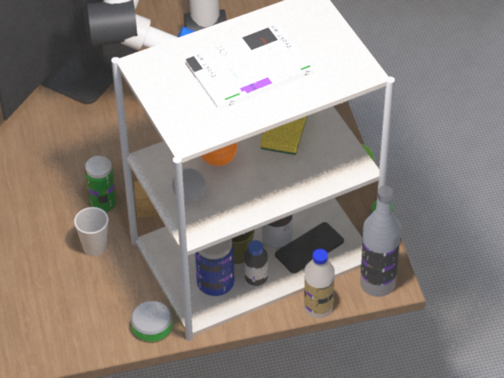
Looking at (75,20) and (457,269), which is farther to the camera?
(457,269)

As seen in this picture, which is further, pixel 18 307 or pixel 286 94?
pixel 18 307

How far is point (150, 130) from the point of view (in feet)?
12.15

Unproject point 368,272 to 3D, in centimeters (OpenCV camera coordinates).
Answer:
(24.1, 17.4, 334.6)

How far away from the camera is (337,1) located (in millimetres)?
5015

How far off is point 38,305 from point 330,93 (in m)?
0.82

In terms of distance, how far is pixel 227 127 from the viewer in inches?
116.18

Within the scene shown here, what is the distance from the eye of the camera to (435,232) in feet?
14.52

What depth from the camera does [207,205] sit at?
3.19 meters

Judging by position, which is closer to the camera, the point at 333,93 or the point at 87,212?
the point at 333,93

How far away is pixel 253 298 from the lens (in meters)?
3.38

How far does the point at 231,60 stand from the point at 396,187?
1.57 metres

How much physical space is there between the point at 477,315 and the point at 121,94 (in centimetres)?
149.2

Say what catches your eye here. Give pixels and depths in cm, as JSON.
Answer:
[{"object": "can", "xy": [151, 321], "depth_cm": 331.6}, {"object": "cup", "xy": [92, 230], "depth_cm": 348.1}]

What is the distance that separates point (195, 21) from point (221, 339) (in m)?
0.79

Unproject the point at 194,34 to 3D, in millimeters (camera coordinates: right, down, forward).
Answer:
(-110, -298, 3108)

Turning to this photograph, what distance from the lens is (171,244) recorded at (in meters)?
3.47

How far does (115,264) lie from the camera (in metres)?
3.46
